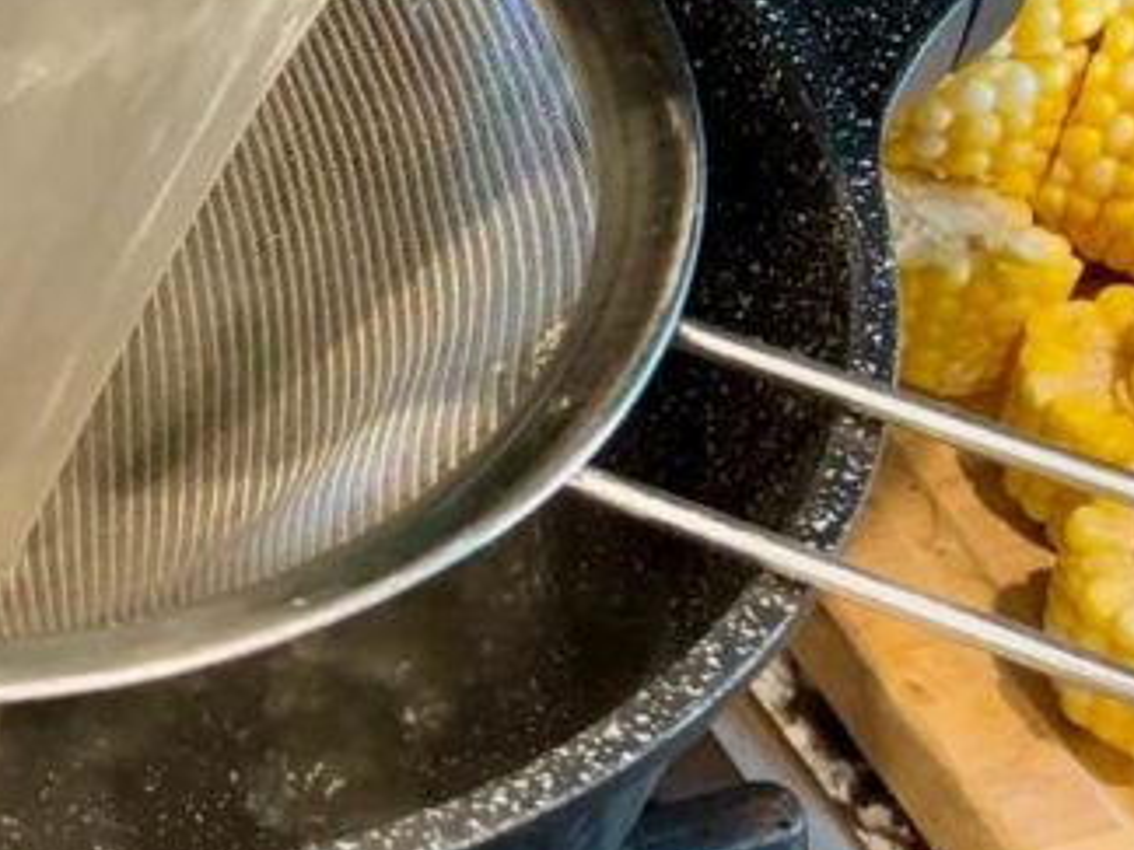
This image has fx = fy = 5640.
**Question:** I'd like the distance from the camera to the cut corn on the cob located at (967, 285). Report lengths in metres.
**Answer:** Close to 0.868 m.

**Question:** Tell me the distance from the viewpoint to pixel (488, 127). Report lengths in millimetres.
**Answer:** Approximately 816 mm.

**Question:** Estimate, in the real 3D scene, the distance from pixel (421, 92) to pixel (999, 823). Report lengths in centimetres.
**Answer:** They're about 13.7 cm apart.

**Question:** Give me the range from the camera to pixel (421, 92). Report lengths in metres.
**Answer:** That's 0.829 m.

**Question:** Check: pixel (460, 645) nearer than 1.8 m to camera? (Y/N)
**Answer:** Y

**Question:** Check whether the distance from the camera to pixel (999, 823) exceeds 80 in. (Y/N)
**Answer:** N

